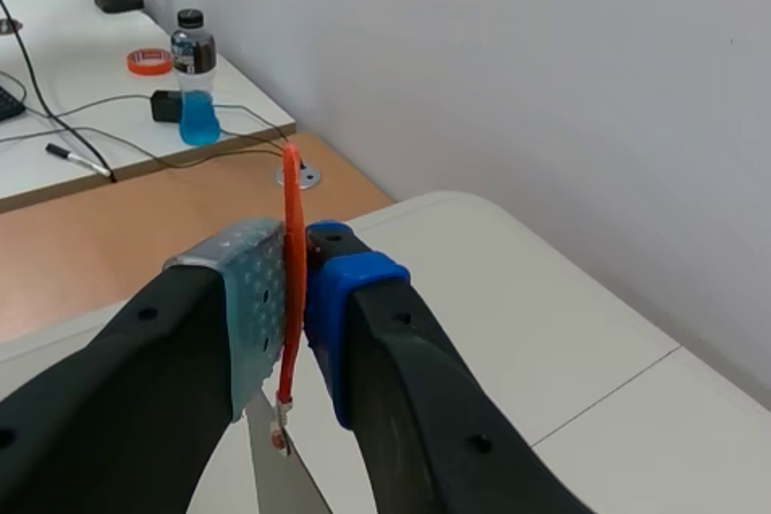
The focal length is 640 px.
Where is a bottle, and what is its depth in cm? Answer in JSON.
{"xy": [193, 41], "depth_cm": 96.2}
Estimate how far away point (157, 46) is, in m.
1.356
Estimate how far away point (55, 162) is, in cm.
100.4
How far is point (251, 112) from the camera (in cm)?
117.0
